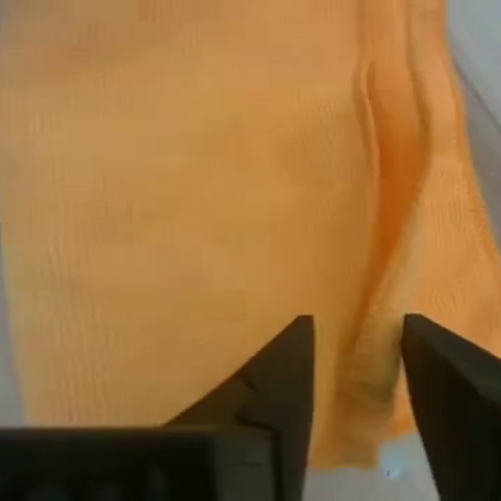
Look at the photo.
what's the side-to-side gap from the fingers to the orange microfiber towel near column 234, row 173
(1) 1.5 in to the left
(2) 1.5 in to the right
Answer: (1)
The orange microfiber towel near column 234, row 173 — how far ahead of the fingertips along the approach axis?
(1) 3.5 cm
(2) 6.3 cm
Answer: (2)
